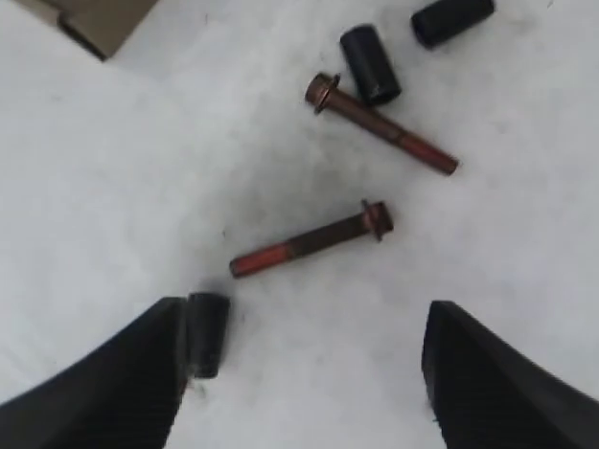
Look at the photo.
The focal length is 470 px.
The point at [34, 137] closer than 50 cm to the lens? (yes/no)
Yes.
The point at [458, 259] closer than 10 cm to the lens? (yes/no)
No.
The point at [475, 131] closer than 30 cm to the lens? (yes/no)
Yes.
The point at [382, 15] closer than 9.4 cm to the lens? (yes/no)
No.
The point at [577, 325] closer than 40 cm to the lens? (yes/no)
Yes.
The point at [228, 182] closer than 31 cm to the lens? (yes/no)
Yes.
